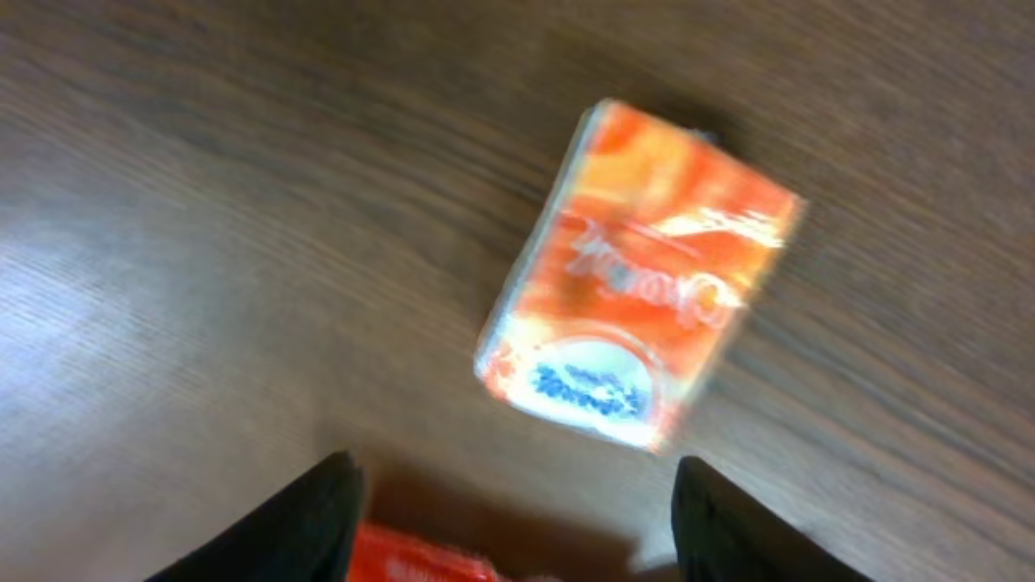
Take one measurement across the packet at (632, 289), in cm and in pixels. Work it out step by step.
True span ≈ 7.0 cm
Endpoints: (570, 423), (703, 139)
Apparent span = sqrt((703 - 570)^2 + (423 - 139)^2) = 314 px
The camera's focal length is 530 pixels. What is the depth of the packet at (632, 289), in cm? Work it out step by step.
Depth = focal length * true span / apparent span = 530 * 7.0 / 314 = 11.8 cm
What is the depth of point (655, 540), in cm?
16.5
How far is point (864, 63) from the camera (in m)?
0.138
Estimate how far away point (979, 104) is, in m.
0.138
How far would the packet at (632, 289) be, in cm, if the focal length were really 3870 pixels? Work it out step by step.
Depth = focal length * true span / apparent span = 3870 * 7.0 / 314 = 86.3 cm
